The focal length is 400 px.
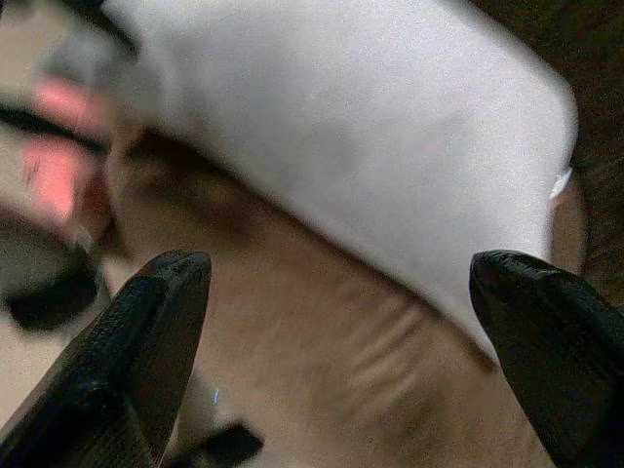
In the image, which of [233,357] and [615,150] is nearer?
[233,357]

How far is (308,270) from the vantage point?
35.9 cm

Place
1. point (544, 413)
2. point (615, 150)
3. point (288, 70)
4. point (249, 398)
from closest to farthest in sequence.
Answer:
point (544, 413)
point (288, 70)
point (249, 398)
point (615, 150)

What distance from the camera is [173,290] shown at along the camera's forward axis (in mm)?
74

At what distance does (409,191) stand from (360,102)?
0.071 metres

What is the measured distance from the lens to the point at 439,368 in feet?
1.150

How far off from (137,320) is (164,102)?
26.1cm

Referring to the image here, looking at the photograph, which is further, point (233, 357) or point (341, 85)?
point (233, 357)

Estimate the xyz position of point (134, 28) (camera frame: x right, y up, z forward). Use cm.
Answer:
(-11.9, 13.7, 26.9)

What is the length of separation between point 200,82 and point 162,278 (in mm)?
235

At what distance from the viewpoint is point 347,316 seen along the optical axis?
0.350 meters

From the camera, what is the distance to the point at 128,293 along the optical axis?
71 millimetres

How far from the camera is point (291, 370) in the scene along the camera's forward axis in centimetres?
34.1

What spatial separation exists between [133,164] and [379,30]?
0.898 feet

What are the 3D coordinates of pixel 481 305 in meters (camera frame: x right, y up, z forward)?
(0.044, -0.019, 0.100)

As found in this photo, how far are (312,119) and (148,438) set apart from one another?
0.238 metres

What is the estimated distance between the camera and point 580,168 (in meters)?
0.464

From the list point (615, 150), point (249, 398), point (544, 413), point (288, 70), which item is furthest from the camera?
point (615, 150)

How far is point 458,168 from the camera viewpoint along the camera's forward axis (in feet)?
0.897

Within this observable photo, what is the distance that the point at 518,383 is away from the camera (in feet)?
0.277

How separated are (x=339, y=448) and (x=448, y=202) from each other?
0.224 metres

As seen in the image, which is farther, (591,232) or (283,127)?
(591,232)

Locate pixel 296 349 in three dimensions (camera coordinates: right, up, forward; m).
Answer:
(-0.011, -0.103, 0.343)
